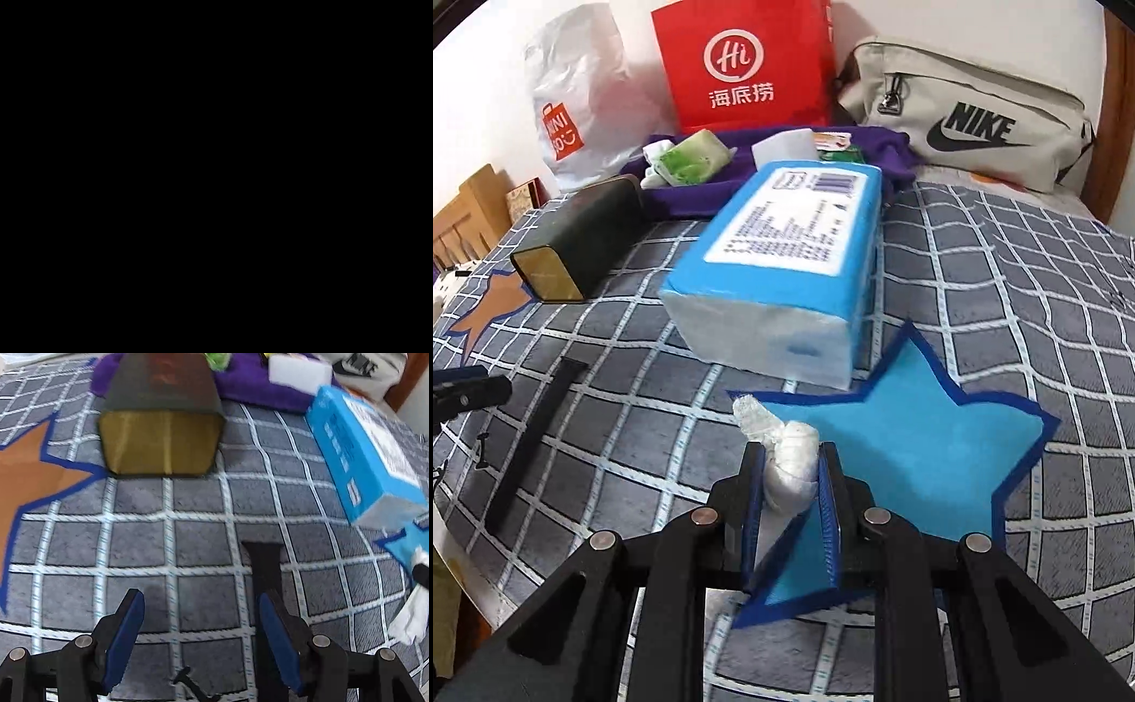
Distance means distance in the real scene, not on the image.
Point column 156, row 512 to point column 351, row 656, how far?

about 5.5 in

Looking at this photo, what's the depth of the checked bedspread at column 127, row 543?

about 5.6 in

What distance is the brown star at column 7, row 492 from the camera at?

about 5.4 in

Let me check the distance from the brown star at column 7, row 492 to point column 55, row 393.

about 6.0 in

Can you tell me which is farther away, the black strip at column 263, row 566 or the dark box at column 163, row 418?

the black strip

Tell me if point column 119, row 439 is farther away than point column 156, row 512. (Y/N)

N

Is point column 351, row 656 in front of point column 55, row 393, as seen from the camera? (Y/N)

Y

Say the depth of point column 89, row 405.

about 7.8 in

